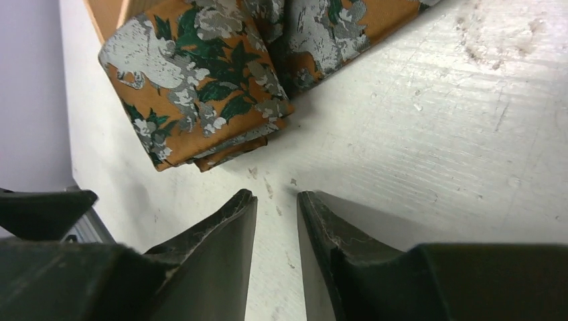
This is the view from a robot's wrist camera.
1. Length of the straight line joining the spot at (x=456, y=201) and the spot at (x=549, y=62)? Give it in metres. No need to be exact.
Approx. 0.05 metres.
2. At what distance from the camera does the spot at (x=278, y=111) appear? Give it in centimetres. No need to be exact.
Approx. 13 centimetres.
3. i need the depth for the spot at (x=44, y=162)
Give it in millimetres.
Approx. 552 millimetres.
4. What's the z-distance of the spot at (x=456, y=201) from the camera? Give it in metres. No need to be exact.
Approx. 0.10 metres.
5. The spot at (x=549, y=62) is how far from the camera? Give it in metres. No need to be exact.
Approx. 0.08 metres.
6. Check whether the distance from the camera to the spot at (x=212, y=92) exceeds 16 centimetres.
No.
